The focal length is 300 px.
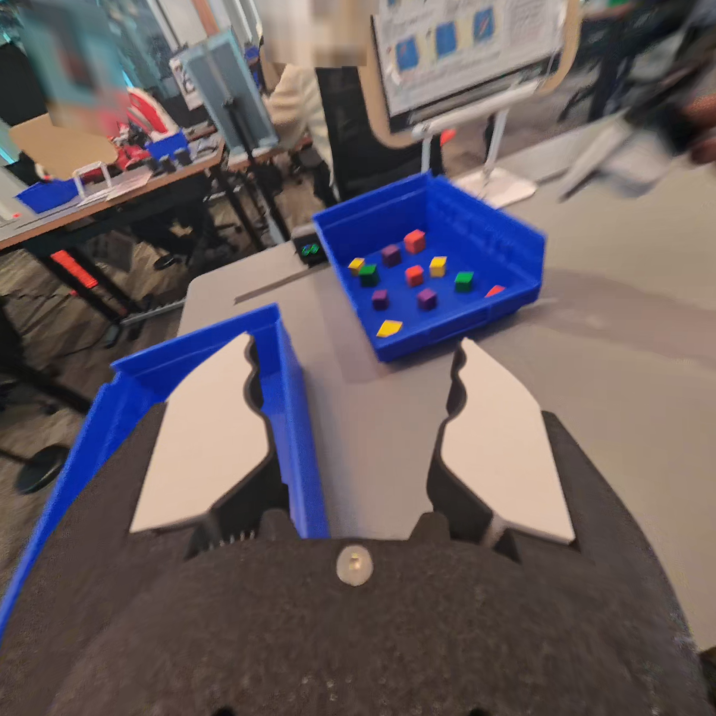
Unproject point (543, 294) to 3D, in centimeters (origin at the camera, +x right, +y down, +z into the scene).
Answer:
(24.5, -8.5, 39.8)

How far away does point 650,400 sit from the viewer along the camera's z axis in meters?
0.28

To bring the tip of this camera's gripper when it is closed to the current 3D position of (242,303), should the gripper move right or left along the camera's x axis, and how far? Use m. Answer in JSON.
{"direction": "left", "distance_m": 0.218}

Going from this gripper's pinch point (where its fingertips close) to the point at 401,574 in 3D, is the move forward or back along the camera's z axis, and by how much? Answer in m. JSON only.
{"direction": "back", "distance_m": 0.095}

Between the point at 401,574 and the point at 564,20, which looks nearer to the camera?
the point at 401,574

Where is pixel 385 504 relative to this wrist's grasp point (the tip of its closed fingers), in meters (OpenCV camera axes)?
(0.026, 0.146, 0.135)

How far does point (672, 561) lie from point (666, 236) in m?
0.42

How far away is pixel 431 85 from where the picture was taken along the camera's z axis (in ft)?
1.47

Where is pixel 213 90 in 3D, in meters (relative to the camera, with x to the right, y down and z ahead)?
(-0.501, -0.929, 1.041)

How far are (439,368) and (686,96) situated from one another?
0.29 metres

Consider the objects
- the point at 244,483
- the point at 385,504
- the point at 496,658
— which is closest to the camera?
the point at 496,658

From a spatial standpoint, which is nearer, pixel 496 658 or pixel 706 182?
pixel 496 658

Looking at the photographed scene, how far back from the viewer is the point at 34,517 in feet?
4.35

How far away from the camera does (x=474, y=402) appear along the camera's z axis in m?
0.09

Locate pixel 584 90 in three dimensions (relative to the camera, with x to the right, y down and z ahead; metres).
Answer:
(1.945, -2.305, 2.584)

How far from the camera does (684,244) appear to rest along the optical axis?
0.39 m

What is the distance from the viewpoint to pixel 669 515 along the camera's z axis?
0.22 metres

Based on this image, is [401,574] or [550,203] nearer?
[401,574]

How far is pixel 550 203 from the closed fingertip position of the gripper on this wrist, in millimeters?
578

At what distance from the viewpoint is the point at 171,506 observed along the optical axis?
0.199 ft

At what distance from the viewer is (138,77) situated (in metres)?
4.10

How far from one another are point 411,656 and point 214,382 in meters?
0.08

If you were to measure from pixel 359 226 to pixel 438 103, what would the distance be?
0.698 ft

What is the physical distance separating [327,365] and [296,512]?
0.23 meters

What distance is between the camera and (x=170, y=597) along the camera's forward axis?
1.78 inches

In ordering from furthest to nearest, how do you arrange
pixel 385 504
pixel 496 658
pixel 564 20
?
1. pixel 564 20
2. pixel 385 504
3. pixel 496 658
